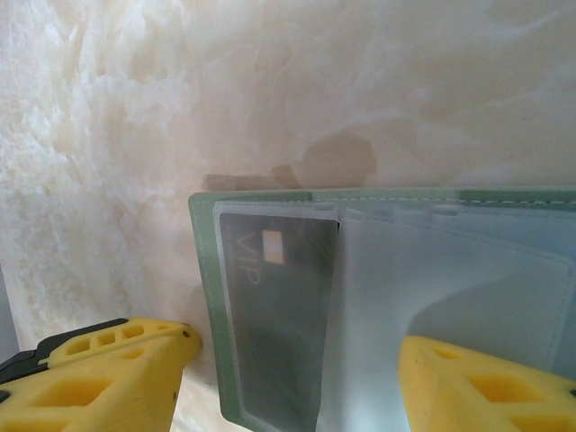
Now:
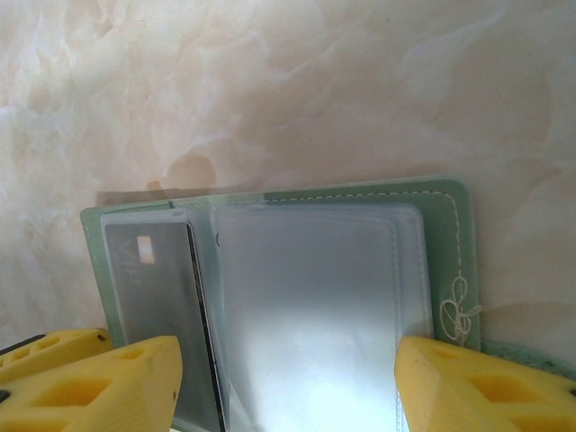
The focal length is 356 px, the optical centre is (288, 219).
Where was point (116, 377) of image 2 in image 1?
on the gripper
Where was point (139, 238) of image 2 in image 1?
[266, 233]
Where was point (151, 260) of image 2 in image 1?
[280, 259]
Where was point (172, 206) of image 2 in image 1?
[311, 198]
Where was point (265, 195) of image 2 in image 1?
[460, 193]
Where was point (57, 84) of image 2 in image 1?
[164, 49]
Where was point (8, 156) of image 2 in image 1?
[101, 129]
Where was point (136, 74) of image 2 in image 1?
[271, 34]
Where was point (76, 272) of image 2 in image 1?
[170, 258]
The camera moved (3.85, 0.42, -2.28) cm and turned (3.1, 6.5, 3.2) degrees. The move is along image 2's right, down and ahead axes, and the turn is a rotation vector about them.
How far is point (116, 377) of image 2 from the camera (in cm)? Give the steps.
Match in image 1: it moves with the camera, so can't triangulate
Depth ≈ 7.0 cm
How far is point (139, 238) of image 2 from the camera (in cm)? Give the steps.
Match in image 1: (266, 233)
Lens distortion: small
Without the rotation = (266, 233) rotated by (-3.1, -6.5, -3.2) degrees = (226, 255)
Disparity in x = 226 − 139 = 87 px
Pixels from centre = 226 − 288 = -62 px
Depth = (focal length × move right − pixels from centre × move ahead) ÷ disparity = (356 × 3.85 − (-62) × (-2.28)) ÷ 87 = (1370.6 − 141.36) ÷ 87 = 1229.24 ÷ 87 = 14.1 cm
